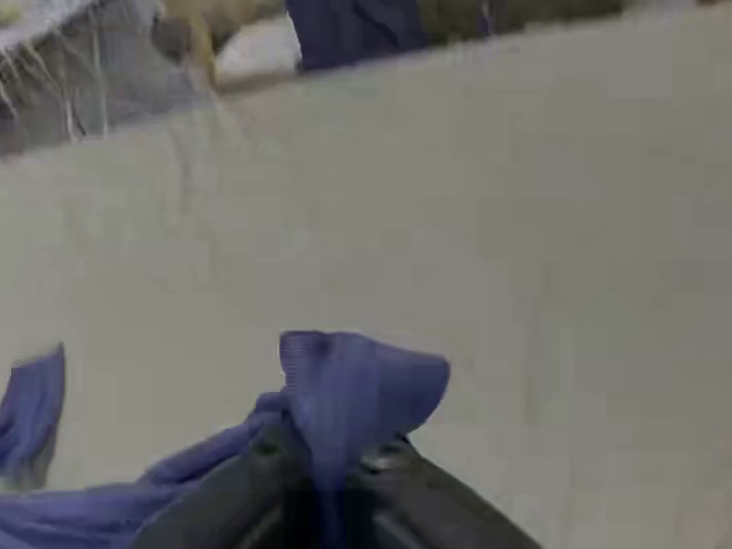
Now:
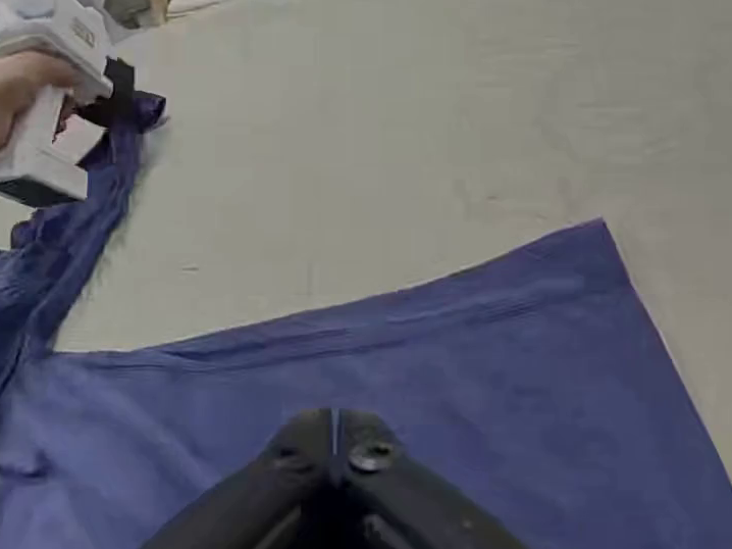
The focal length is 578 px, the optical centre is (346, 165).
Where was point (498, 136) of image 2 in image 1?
[486, 315]
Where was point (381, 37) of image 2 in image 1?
[407, 176]
